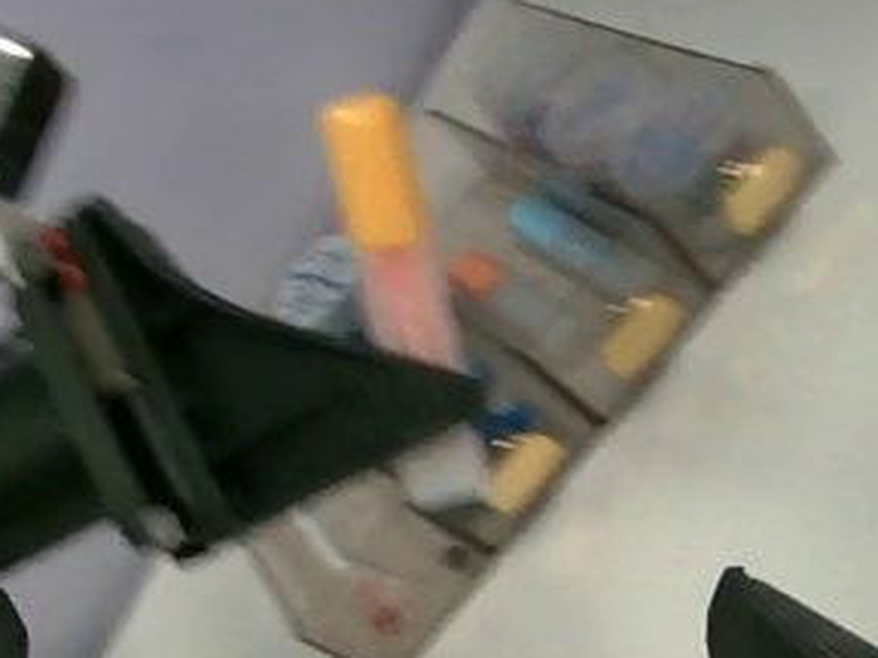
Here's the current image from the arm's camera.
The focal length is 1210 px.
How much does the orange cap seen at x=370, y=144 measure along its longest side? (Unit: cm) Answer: ~4.2 centimeters
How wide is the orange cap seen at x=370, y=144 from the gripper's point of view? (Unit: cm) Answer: ~2.3 centimeters
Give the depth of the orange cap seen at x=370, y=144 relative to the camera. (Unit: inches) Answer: ~13.2 inches
